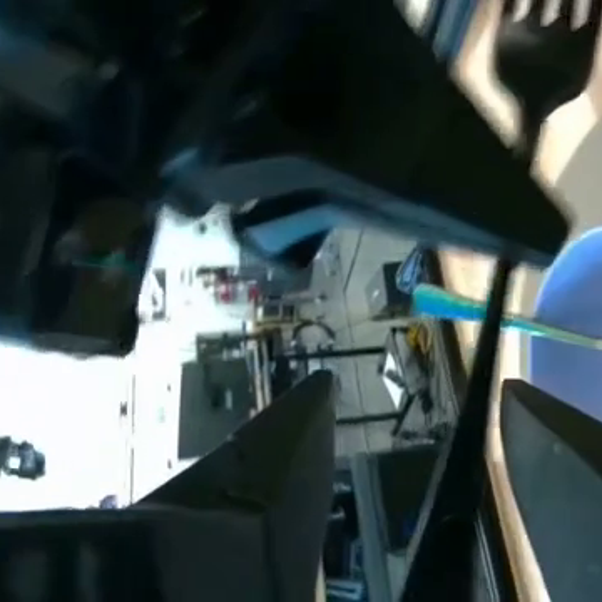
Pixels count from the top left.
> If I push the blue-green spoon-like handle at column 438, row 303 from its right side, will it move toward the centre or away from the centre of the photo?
Toward the centre.
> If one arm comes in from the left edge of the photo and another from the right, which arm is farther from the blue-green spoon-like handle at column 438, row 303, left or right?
Left.
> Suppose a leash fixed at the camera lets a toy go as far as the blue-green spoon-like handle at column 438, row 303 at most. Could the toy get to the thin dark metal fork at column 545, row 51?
Yes.
